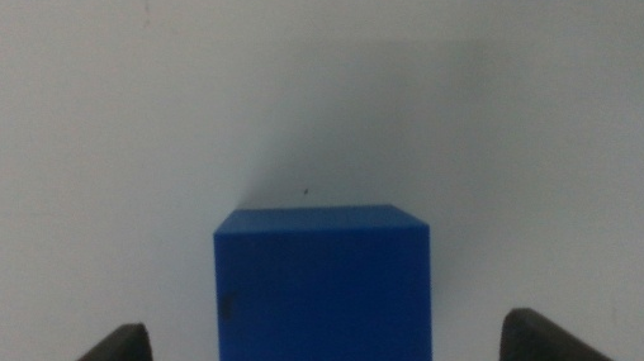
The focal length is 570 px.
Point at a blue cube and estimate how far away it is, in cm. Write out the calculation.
Pixel: (323, 266)
Edge pixels: (218, 327), (430, 319)
Size in pixels = √((430 − 218)² + (327 − 319)²) = 212 px
True size ≈ 5.1 cm
Distance from the camera = focal length × true size ÷ size in pixels = 570 × 5.1 ÷ 212 = 13.7 cm
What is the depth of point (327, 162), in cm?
17.9
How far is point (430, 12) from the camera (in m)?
0.177
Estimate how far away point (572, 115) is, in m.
0.183
